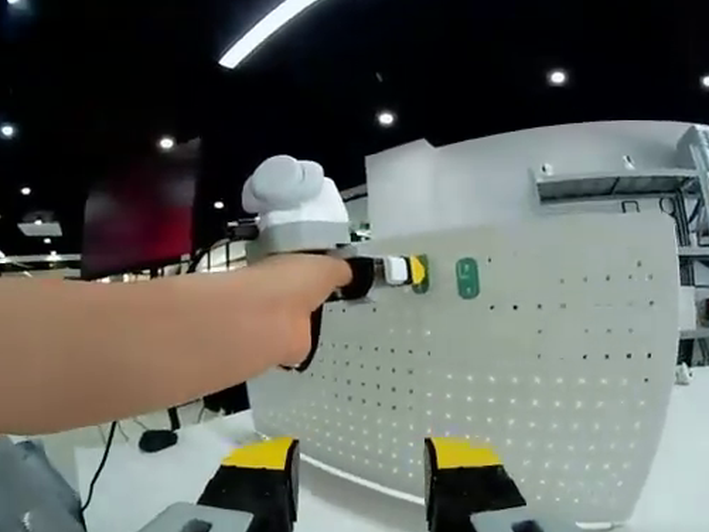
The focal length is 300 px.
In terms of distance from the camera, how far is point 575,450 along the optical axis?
0.21m

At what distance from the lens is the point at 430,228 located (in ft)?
8.93

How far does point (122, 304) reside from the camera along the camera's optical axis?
103 mm

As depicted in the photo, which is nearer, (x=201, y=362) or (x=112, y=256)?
(x=201, y=362)

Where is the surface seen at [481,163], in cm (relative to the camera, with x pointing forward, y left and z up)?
(258.4, -120.5, 101.6)

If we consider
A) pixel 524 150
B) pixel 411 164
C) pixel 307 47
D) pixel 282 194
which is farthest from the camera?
pixel 411 164

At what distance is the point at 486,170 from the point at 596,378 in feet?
9.02

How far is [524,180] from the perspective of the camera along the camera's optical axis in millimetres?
2330

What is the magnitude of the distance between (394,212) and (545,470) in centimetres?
283.6

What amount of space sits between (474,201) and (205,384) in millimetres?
2845

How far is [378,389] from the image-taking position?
0.38 metres

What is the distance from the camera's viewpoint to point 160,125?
2.54 metres

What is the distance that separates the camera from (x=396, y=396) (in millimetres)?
359

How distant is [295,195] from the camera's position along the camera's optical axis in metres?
0.20

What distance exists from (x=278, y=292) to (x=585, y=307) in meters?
0.28

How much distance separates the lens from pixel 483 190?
8.424 ft

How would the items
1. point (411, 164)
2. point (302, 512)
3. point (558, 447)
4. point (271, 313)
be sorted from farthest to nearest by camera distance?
point (411, 164)
point (302, 512)
point (558, 447)
point (271, 313)

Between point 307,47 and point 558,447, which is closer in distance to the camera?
point 558,447

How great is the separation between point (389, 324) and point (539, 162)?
2.70 m

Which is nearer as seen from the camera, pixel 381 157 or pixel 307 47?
pixel 307 47

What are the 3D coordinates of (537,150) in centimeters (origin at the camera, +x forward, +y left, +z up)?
(225.2, -165.8, 112.0)

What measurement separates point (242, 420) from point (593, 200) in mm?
2851

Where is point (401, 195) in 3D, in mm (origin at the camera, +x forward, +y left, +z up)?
(2924, -461, 707)
